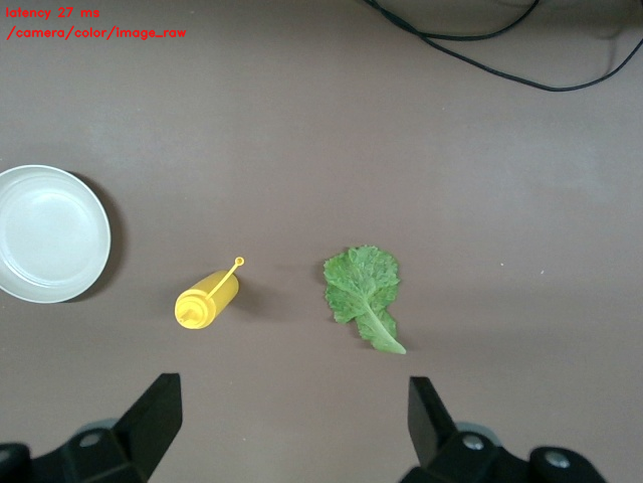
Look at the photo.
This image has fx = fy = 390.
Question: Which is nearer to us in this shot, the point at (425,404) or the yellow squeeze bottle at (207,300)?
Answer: the point at (425,404)

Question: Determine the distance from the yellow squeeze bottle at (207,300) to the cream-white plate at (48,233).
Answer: 312 millimeters

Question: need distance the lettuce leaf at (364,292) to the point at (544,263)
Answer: 283 millimeters

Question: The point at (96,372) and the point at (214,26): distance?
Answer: 550 millimeters

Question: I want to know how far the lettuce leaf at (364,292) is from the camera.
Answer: 569 millimeters

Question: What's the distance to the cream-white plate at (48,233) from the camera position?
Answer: 570 millimeters

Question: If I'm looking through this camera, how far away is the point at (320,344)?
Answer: 603 millimeters

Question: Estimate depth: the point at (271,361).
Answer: 605 millimeters

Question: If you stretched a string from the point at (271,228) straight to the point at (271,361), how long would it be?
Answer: 207 millimeters

